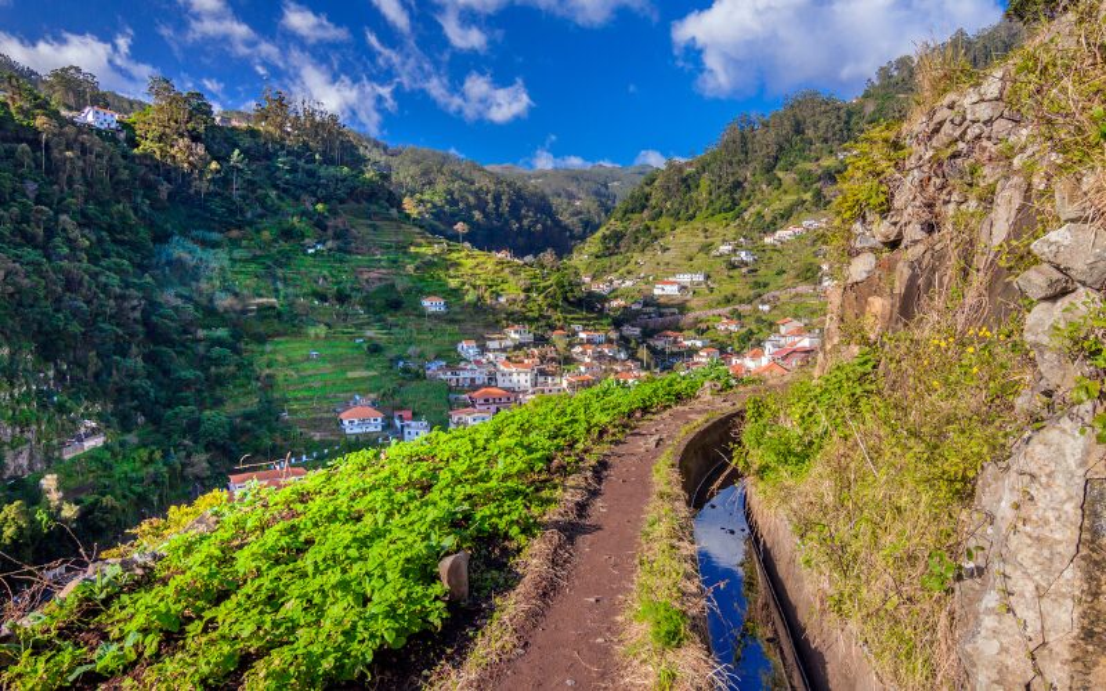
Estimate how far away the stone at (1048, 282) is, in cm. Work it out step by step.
Endpoints: (1015, 284), (1074, 284)
True size: about 37.5 cm
Size in the image = 1074 - 1015 = 59 px
Focal length: about 560 px
Depth = focal length * true size / size in the image = 560 * 37.5 / 59 = 355.9 cm
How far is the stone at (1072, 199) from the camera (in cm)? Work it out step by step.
Endpoints: (1069, 177), (1069, 222)
True size: about 28.7 cm
Size in the image = 222 - 177 = 45 px
Depth = focal length * true size / size in the image = 560 * 28.7 / 45 = 357.2 cm
